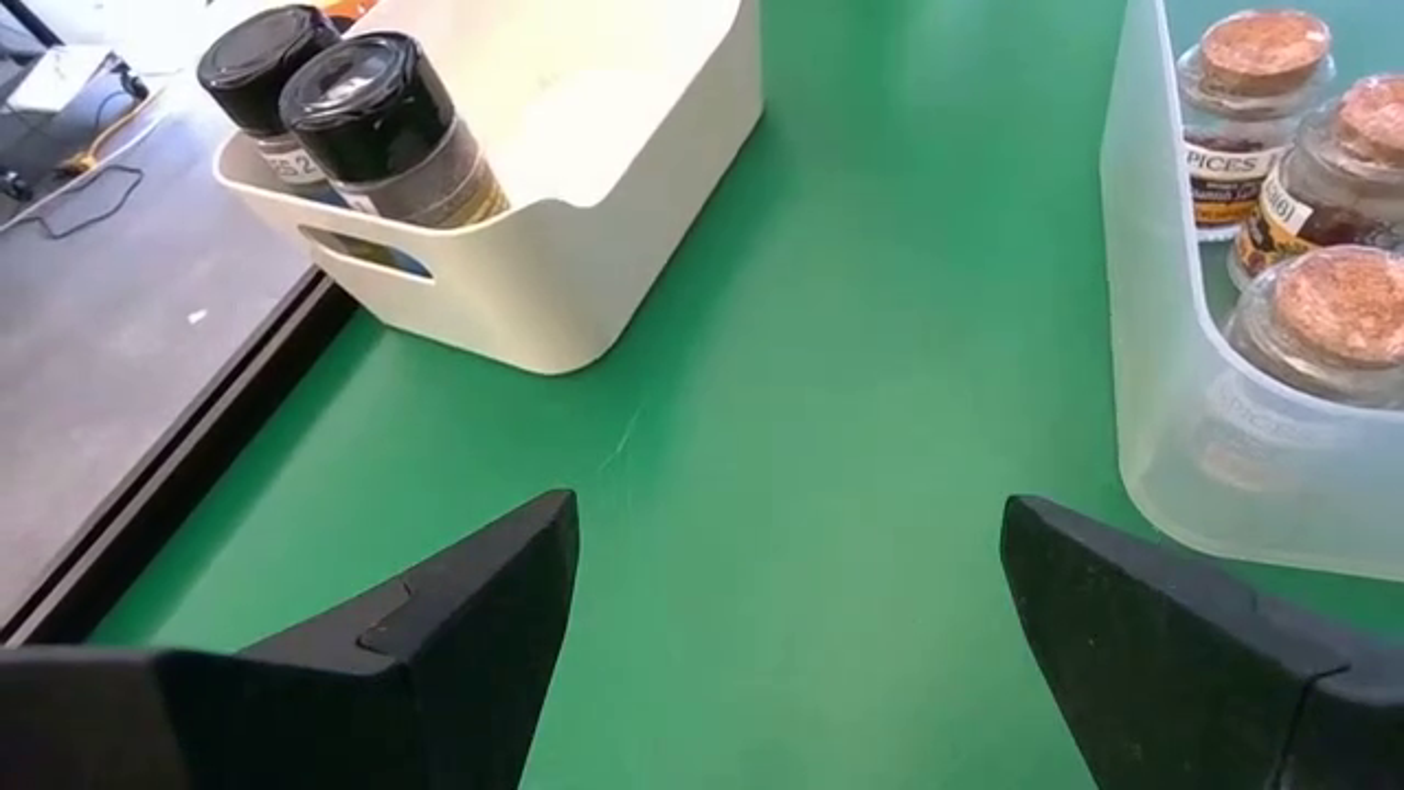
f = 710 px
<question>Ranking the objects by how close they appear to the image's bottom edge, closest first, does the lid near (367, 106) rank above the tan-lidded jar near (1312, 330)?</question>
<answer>no</answer>
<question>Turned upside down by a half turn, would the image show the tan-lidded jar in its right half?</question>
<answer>no</answer>
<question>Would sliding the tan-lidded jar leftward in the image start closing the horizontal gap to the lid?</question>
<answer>yes</answer>
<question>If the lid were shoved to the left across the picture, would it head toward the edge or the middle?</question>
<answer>the edge</answer>
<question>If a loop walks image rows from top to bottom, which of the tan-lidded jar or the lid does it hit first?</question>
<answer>the lid</answer>
